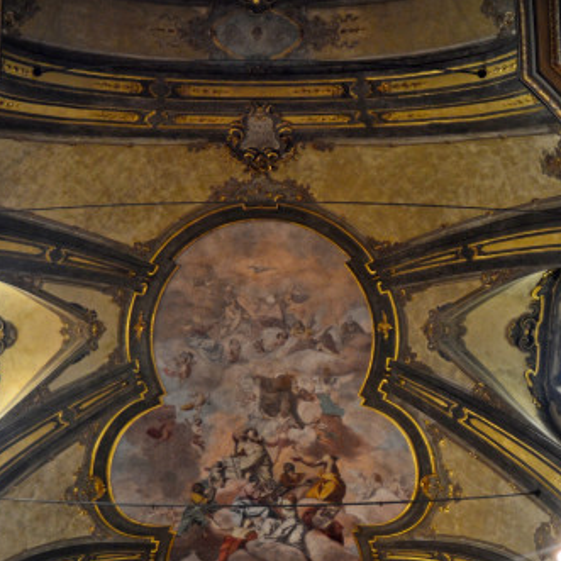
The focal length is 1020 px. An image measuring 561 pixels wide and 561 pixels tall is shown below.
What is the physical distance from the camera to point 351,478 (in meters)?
18.9

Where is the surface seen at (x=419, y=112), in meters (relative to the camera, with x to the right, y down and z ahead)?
(2.05, -2.46, 15.28)

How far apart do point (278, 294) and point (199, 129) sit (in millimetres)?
3480

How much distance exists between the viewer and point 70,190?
15846mm

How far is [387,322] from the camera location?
17561 millimetres

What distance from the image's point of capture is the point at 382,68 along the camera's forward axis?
49.5ft

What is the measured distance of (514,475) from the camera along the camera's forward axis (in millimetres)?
17080

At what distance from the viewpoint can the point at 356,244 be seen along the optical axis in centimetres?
1707

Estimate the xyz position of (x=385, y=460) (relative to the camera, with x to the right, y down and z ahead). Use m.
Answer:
(1.92, 3.28, 18.51)

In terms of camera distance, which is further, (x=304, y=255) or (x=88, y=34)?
(x=304, y=255)

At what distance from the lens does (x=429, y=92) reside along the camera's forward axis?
49.2 ft

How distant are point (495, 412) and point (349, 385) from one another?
2.67 metres

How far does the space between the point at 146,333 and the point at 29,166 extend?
378 centimetres

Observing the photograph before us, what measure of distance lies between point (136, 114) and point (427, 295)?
18.5 ft

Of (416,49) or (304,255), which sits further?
(304,255)

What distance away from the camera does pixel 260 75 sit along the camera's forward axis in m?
15.4

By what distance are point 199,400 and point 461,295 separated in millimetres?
5110

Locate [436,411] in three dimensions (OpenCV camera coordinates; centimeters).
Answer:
(271, 227, 1766)

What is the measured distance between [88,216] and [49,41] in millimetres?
3021

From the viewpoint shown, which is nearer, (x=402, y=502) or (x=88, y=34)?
(x=88, y=34)

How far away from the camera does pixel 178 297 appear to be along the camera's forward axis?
17.6m
